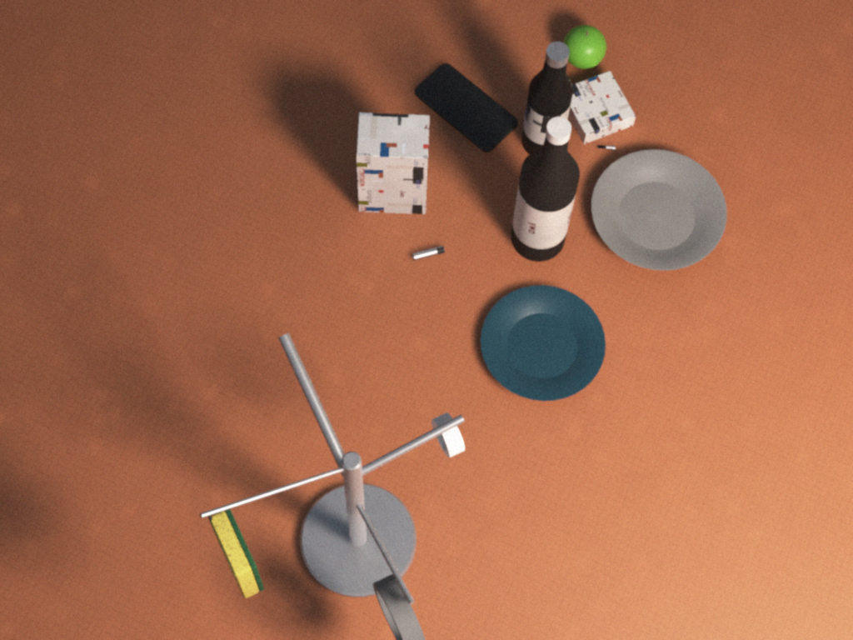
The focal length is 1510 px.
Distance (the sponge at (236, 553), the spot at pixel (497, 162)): 0.82 m.
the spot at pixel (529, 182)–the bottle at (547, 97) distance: 0.16 m.
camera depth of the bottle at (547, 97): 2.03 m.
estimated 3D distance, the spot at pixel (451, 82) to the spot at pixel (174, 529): 0.76 m.
